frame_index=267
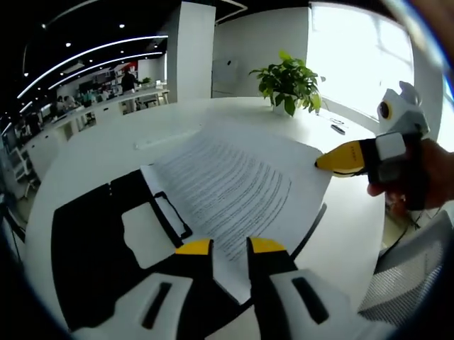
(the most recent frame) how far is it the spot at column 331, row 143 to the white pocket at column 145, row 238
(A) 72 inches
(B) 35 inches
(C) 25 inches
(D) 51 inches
(C)
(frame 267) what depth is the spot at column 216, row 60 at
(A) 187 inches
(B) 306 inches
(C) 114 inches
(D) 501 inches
(C)
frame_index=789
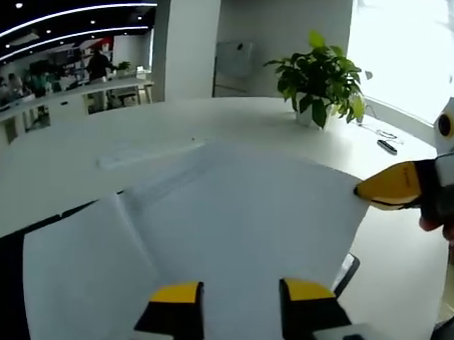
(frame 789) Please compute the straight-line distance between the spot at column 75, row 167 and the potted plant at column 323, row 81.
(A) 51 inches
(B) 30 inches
(B)
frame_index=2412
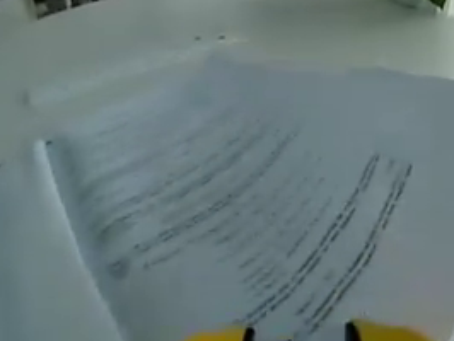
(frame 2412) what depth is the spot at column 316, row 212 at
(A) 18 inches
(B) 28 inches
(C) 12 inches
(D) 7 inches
(D)
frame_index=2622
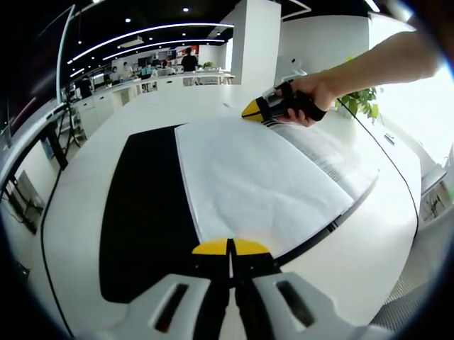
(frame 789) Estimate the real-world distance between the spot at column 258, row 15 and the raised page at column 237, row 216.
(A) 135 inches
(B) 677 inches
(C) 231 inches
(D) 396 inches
(A)
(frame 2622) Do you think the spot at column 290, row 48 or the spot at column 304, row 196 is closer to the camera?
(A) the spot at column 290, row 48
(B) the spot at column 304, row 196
(B)
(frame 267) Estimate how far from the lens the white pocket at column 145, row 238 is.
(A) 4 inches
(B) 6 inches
(B)
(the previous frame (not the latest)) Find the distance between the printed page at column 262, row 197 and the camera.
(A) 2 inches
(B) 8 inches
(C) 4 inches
(B)
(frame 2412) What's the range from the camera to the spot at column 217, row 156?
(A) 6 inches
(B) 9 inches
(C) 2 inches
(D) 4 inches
(B)
